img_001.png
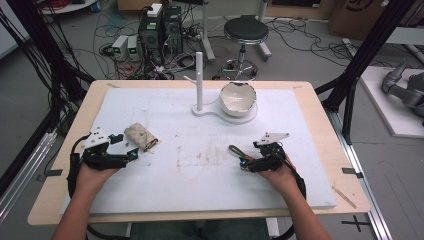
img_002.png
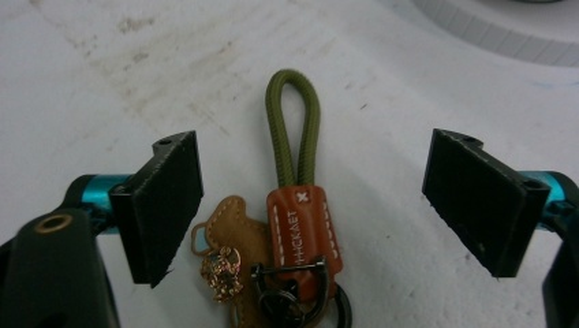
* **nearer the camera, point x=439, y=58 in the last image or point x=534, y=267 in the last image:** point x=534, y=267 in the last image
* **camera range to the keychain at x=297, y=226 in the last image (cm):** 10.3
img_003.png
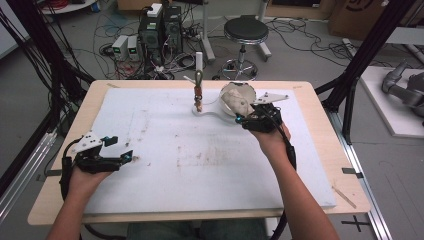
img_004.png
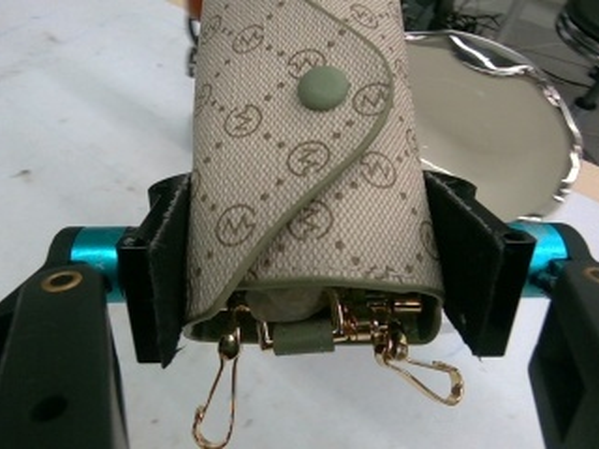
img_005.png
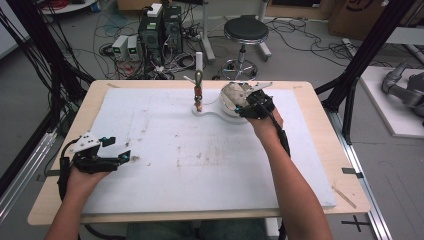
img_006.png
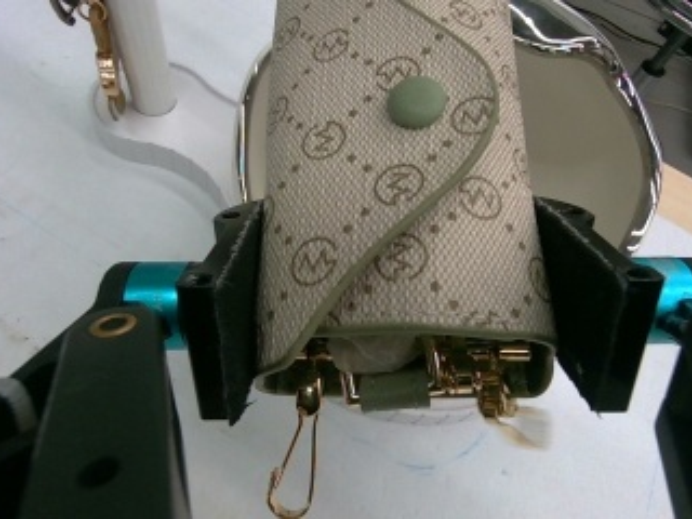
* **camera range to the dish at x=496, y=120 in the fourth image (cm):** 23.8
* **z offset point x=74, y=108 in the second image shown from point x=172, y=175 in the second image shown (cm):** 6.3
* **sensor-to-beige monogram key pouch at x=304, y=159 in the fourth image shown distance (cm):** 8.5
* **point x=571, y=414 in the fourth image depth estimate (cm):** 6.7
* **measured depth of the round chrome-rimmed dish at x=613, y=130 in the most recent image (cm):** 14.9
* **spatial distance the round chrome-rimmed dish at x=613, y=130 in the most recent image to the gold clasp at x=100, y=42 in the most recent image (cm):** 19.4
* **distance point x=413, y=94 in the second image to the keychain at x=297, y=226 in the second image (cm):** 9.5
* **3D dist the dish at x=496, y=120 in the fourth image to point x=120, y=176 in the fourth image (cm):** 24.1
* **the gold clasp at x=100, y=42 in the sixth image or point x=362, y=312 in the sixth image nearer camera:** point x=362, y=312 in the sixth image
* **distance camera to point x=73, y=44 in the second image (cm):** 17.1
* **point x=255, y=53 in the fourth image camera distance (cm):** 9.5
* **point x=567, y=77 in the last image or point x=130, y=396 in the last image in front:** point x=130, y=396 in the last image
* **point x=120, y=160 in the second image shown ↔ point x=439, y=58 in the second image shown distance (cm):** 17.1
